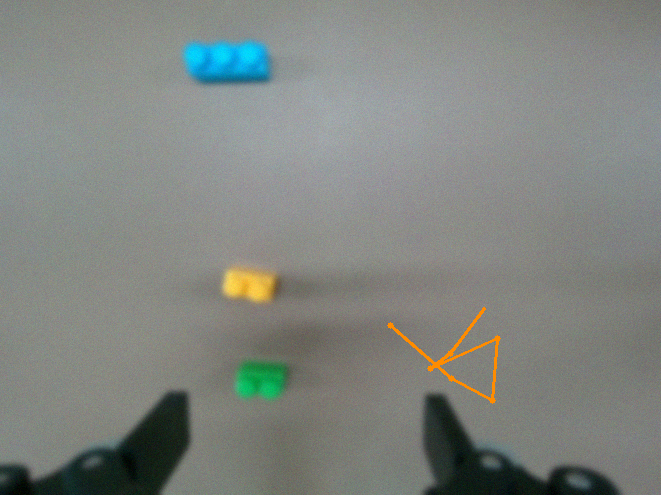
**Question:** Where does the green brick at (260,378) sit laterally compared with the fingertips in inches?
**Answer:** 3.5 inches left

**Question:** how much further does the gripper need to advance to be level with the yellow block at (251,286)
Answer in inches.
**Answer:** ~13.7 inches

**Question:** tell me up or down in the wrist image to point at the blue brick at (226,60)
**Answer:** Up

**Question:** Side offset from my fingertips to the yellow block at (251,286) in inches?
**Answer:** 3.8 inches left

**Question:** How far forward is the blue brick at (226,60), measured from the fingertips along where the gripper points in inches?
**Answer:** ~13.1 inches

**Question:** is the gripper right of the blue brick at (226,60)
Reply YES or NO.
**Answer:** YES

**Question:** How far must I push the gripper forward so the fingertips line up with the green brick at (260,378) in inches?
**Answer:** ~14.6 inches

